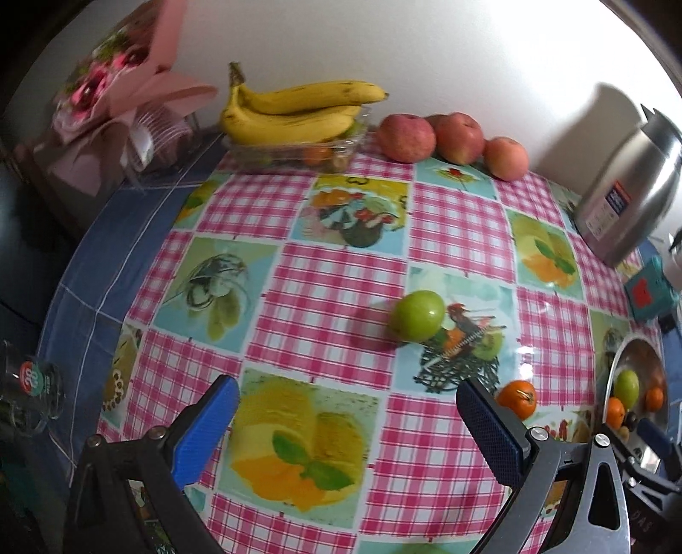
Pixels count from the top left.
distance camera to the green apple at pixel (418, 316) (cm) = 18.9
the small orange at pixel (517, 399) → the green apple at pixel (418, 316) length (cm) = 10.7
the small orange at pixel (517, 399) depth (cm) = 16.2
